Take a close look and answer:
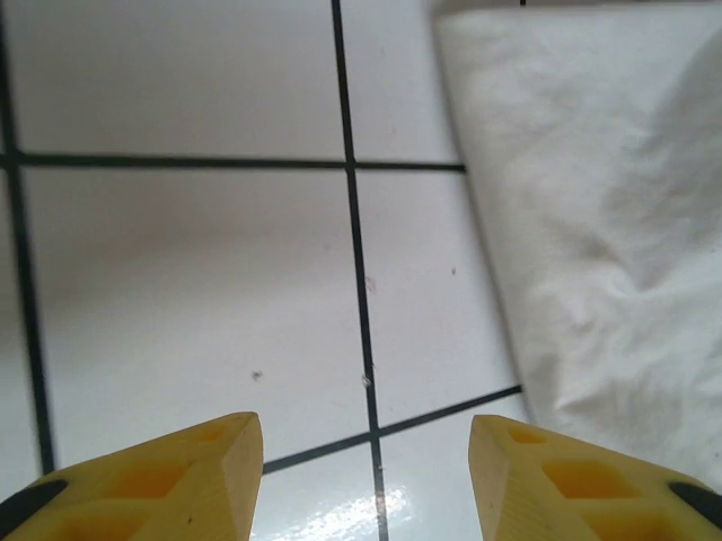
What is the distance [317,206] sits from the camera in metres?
0.155

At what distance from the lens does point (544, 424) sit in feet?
0.688

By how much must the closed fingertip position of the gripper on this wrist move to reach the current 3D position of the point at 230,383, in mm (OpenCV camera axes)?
(-42, 1, 47)

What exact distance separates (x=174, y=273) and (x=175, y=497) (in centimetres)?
8.4

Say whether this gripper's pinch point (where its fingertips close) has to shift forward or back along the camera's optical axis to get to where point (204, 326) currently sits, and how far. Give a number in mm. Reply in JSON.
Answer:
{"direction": "forward", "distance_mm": 43}

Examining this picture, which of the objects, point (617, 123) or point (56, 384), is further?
point (617, 123)

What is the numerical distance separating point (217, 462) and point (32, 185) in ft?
0.311

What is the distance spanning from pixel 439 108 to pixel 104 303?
0.141m

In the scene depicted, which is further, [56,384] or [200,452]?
[56,384]

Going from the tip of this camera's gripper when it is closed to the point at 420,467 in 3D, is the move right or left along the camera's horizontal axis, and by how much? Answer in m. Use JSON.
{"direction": "right", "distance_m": 0.023}

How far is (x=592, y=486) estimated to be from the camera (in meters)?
0.071

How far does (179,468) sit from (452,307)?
0.133m

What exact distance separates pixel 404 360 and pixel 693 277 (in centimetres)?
22.2

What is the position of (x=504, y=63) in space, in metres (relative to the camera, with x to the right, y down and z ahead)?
(0.066, -0.095, 0.200)

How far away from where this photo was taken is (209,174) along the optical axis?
0.138m

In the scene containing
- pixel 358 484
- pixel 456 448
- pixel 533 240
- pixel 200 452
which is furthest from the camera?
pixel 533 240

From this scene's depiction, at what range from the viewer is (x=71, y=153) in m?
0.121

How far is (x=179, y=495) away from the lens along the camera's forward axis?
6.1cm

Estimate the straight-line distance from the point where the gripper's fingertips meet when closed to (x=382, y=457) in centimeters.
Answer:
8.2

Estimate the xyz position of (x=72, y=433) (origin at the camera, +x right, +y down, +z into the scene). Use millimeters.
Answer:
(-78, 44, 120)

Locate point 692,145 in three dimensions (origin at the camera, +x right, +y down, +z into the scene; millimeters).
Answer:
(210, -80, 278)

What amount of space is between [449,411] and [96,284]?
0.137 meters

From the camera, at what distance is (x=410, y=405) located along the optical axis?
0.174 meters

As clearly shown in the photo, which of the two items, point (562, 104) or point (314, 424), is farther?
point (562, 104)

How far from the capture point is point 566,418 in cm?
21.8

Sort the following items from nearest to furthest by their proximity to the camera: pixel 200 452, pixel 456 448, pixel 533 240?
pixel 200 452
pixel 456 448
pixel 533 240

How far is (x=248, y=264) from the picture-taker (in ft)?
0.471
